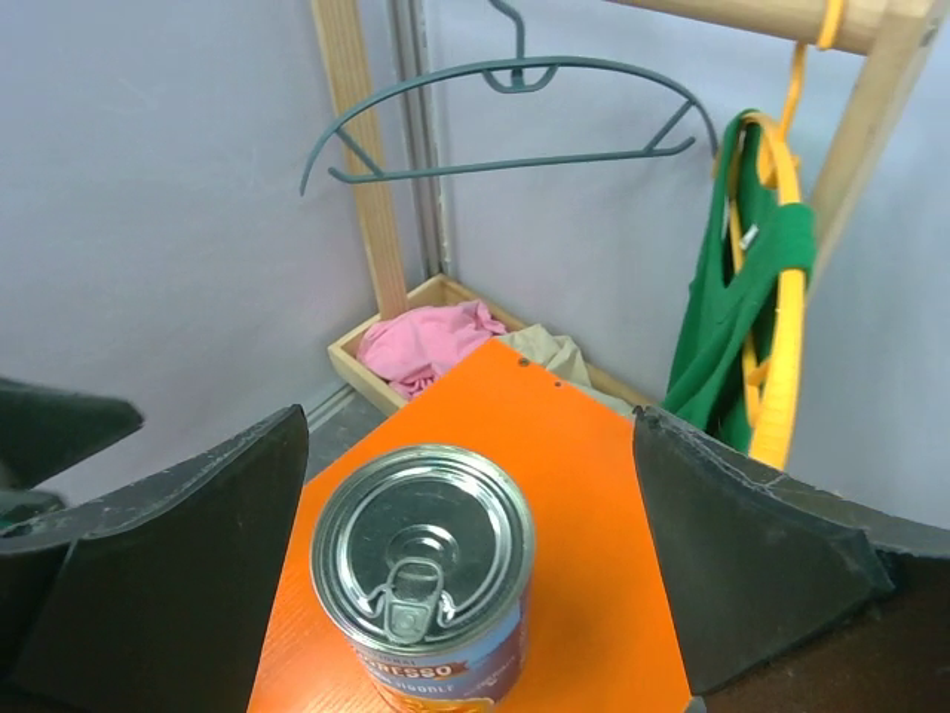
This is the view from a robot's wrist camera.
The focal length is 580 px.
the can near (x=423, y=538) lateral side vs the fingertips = left
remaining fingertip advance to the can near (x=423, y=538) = 0.2in
